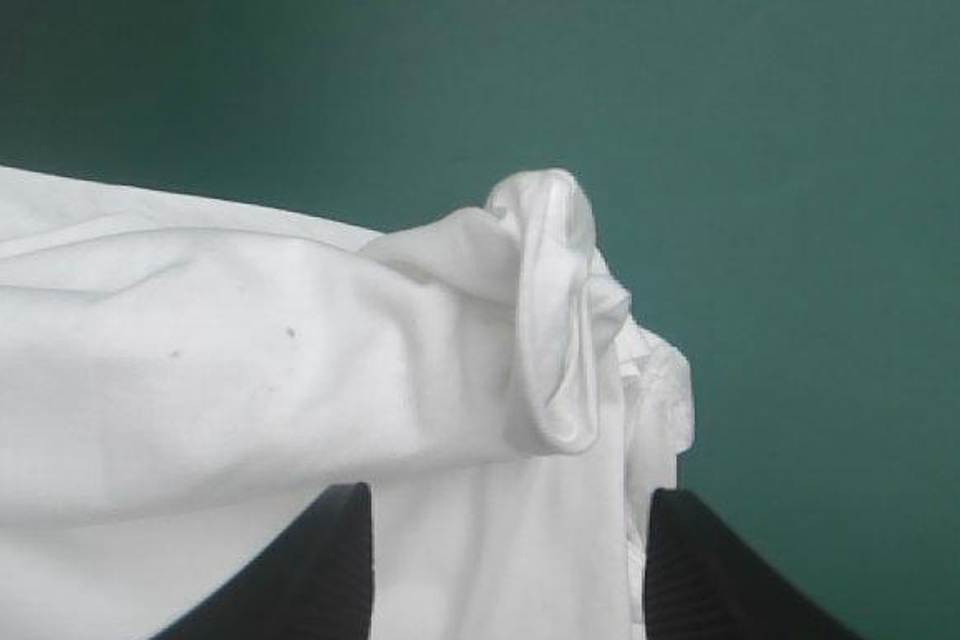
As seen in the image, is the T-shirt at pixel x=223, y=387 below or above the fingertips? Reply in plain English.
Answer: In the image, the T-shirt at pixel x=223, y=387 is above the fingertips.
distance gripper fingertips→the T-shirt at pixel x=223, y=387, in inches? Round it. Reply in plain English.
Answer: The T-shirt at pixel x=223, y=387 lies roughly 4 inches from the fingertips.
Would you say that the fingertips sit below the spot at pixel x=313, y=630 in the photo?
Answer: No.
